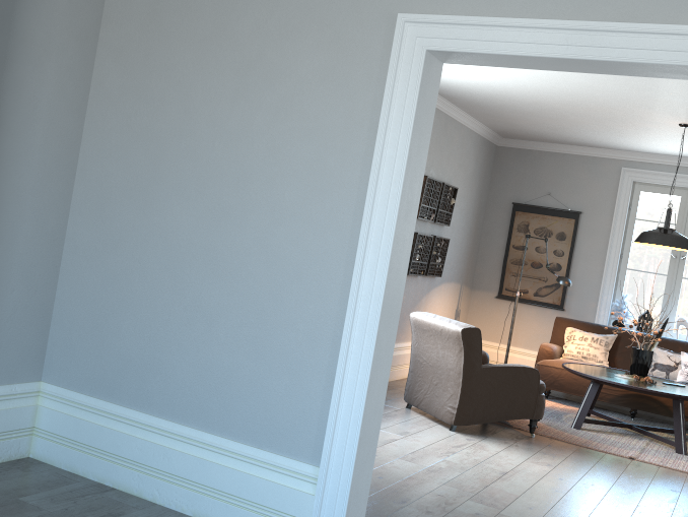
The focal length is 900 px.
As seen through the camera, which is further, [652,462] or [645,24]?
[652,462]

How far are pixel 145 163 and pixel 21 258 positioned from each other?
0.71 m

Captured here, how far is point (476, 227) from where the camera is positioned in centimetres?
1059

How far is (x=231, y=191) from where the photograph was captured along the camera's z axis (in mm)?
3891

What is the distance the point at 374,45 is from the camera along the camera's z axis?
12.0 ft

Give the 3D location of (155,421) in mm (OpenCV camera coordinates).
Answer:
(-839, 724, 3978)

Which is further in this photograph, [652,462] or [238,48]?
[652,462]

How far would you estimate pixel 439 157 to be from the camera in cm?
903

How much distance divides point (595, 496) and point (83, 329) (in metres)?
3.27

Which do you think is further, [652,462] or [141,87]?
[652,462]

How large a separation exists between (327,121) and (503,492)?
104 inches

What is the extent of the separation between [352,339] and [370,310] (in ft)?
0.46

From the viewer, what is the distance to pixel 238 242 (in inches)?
152

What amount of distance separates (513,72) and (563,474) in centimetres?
298

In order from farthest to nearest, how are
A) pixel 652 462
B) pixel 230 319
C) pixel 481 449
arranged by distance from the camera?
pixel 652 462 > pixel 481 449 > pixel 230 319

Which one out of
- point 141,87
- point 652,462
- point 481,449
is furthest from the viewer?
point 652,462

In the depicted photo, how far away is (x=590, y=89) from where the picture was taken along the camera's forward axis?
7.16m

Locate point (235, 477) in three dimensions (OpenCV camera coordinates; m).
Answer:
(-0.45, 0.92, 3.77)

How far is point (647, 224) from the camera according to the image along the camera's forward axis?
400 inches

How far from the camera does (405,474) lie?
5239mm

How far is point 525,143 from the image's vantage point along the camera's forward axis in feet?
34.9

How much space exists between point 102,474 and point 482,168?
7.20m

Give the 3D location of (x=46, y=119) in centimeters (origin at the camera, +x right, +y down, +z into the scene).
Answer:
(-136, -63, 400)
